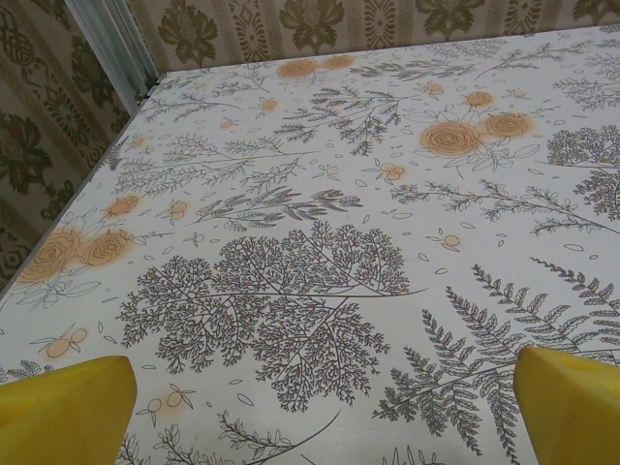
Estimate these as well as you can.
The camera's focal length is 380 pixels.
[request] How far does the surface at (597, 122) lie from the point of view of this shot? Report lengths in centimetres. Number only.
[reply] 25.1
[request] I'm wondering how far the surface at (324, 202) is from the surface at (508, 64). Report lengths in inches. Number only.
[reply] 8.5
